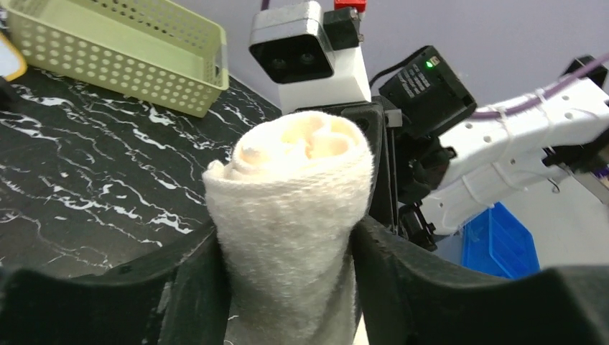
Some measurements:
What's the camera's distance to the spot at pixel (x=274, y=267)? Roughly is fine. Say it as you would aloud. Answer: four inches
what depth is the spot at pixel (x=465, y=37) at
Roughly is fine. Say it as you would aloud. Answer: twenty-four inches
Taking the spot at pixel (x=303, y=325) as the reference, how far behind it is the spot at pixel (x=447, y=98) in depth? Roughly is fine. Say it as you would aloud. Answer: four inches
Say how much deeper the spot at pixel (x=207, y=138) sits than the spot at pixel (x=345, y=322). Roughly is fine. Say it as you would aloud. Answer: sixteen inches
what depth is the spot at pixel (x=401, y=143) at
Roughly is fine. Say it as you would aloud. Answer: eleven inches
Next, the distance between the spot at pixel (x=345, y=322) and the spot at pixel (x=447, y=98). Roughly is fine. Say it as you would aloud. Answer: seven inches
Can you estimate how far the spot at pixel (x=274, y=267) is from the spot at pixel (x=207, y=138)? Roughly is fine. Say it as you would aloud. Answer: nineteen inches
